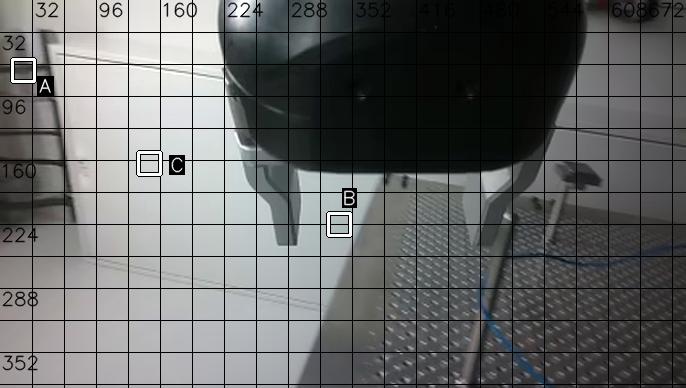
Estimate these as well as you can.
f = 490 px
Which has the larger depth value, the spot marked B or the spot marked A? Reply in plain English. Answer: The spot marked A.
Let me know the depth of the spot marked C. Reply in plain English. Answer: Depth: 1.46 metres.
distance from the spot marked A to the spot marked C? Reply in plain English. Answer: Around 0.63 metres, point to point.
